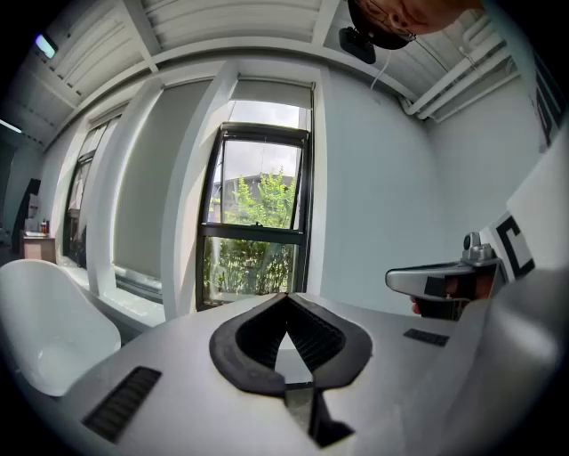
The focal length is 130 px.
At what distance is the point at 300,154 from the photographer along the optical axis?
1.037 m

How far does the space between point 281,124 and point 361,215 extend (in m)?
1.027

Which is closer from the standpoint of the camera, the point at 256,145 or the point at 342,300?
the point at 342,300

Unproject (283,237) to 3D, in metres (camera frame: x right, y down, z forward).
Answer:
(-0.020, 0.068, 0.936)

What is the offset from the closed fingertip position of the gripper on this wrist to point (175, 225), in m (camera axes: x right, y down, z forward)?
(-0.570, -0.063, 0.465)

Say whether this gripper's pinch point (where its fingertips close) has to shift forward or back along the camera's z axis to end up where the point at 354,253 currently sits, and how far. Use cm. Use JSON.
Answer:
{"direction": "forward", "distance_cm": 57.4}

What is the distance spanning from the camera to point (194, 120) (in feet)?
1.991

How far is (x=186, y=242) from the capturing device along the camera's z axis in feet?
2.244

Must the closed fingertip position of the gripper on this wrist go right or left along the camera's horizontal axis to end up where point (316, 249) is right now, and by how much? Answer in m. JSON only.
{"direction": "right", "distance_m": 0.173}

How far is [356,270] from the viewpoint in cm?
68.0

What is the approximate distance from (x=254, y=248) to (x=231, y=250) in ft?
0.602

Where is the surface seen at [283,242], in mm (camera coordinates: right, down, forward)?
(-20, 106, 937)

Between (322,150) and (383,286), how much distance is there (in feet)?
3.075

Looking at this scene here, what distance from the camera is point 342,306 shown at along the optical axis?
81 millimetres

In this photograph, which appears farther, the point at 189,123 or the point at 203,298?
the point at 203,298

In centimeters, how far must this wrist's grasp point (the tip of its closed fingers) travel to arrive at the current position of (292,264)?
99.9

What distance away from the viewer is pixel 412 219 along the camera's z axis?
0.703 metres

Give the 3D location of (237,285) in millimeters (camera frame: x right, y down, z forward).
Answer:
(-390, 469, 1009)

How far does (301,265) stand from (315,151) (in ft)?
2.801

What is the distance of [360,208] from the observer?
0.696 m

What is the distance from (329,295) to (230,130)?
134.3 centimetres

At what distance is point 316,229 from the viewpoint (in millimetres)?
821

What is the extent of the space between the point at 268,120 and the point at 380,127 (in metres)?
0.927

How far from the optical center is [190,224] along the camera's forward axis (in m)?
0.723

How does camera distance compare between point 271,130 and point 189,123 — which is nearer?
point 189,123
